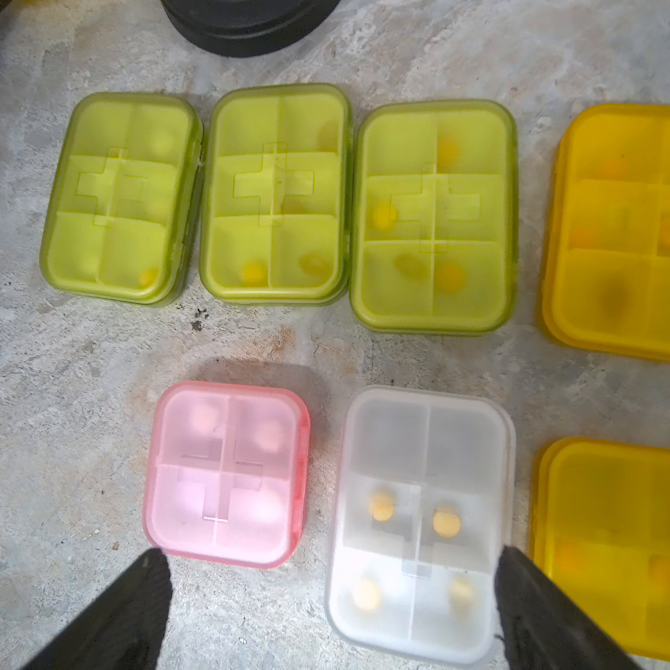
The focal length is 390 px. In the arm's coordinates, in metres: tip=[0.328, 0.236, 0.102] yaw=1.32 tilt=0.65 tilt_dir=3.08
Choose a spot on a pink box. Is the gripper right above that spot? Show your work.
Pink box: pixel (228, 452)
Where the gripper would land: (353, 502)
Gap right in the image ≈ -0.054 m
Gap up in the image ≈ 0.018 m
Image right, in the arm's axes = (cos(yaw), sin(yaw)) = (cos(1.32), sin(1.32)) = (0.248, 0.969)
Image up, in the arm's axes = (-sin(yaw), cos(yaw)) = (-0.969, 0.248)
Move = gap right × image right + gap up × image up = -0.054 × (0.248, 0.969) + 0.018 × (-0.969, 0.248) = (-0.031, -0.048) m
New position = tip + move = (0.328, 0.236) + (-0.031, -0.048) = (0.297, 0.188) m
Length of the move = √((-0.031)² + (-0.048)²) = 0.057 m
Lined up (within 0.02 m)? 0.057 ≥ 0.02, so no
